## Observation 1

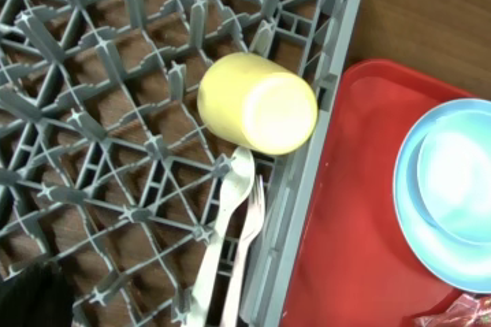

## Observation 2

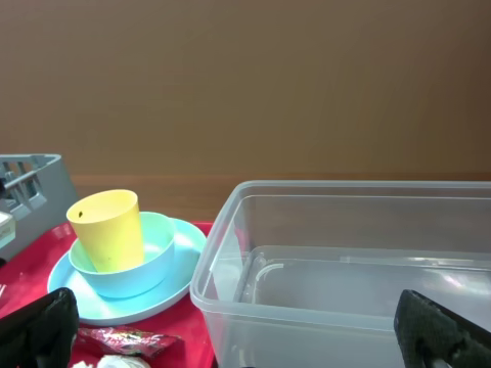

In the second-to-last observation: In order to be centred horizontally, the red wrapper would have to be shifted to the left.
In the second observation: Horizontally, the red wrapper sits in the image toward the left.
